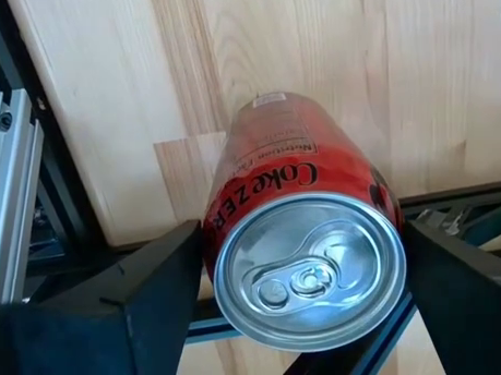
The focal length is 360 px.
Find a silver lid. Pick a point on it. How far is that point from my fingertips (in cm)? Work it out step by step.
Where the fingertips would meet: pixel (309, 240), depth: about 10.9 cm
Silver lid: pixel (309, 278), depth: about 10.0 cm
Forward = object depth - fingertip depth = 10.0 - 10.9 = -0.9 cm
Right of the fingertips: about -0.1 cm
Down from the fingertips: about 0.9 cm
Straight-line distance = sqrt(forward^2 + right^2 + down^2) = sqrt((-0.9)^2 + (-0.1)^2 + 0.9^2) = 1.3 cm
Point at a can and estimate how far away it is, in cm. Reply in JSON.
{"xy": [303, 255], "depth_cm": 9.8}
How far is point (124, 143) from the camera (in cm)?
20.9
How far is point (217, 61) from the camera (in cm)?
19.2
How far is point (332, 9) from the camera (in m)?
0.18
